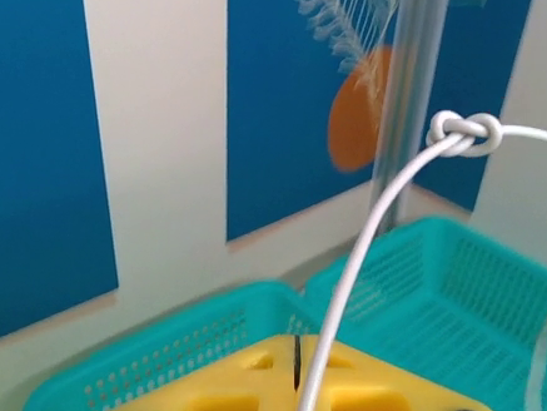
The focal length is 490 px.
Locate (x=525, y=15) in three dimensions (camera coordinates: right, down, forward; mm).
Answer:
(268, -202, 502)

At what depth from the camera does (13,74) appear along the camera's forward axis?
1.100ft

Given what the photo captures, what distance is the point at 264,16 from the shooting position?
17.68 inches

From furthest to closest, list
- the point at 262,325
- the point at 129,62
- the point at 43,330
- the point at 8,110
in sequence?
the point at 262,325, the point at 43,330, the point at 129,62, the point at 8,110

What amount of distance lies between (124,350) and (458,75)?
0.47 meters

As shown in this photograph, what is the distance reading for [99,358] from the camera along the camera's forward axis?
430 mm

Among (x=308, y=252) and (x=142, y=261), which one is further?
(x=308, y=252)

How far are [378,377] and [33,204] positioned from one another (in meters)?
0.37

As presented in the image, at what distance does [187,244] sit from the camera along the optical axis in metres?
0.51

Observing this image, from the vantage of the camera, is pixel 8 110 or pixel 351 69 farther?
pixel 351 69

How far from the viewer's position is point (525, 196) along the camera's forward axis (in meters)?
0.57

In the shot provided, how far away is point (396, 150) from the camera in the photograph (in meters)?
0.66

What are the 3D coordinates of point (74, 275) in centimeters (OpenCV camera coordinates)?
(-17.3, 6.0, 43.8)

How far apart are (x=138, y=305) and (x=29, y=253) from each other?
13.2cm

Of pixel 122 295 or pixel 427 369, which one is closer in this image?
pixel 122 295

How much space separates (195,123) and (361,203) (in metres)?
0.32

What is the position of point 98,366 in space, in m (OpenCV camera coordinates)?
(-0.147, 0.135, 0.425)

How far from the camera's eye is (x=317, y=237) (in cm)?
66.0

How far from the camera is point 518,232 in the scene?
0.59 metres

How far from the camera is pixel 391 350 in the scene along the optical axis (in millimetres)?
593

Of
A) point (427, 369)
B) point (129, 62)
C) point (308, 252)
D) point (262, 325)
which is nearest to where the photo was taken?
point (129, 62)

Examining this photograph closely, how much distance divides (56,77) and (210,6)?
5.46 inches

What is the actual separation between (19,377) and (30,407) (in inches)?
2.75
